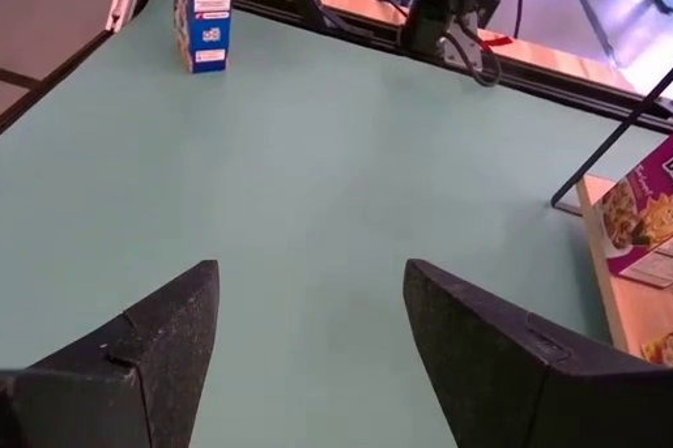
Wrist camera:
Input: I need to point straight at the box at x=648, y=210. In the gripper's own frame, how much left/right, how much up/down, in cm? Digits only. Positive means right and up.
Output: [25.5, -5.2]
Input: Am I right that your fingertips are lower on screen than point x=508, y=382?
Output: no
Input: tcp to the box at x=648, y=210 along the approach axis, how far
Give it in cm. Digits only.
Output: 19.1
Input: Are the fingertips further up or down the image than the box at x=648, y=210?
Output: down
